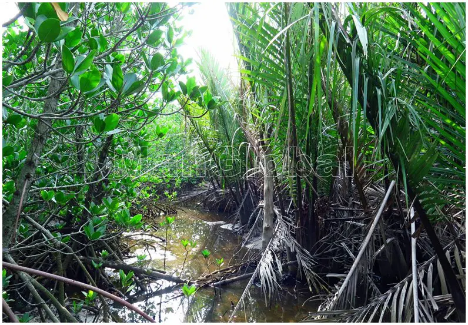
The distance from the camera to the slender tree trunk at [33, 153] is 2.70 m.
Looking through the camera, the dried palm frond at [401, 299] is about 3.15 m away.
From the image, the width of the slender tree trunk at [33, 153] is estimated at 0.08 m.
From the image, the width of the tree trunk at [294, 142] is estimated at 0.07 m.
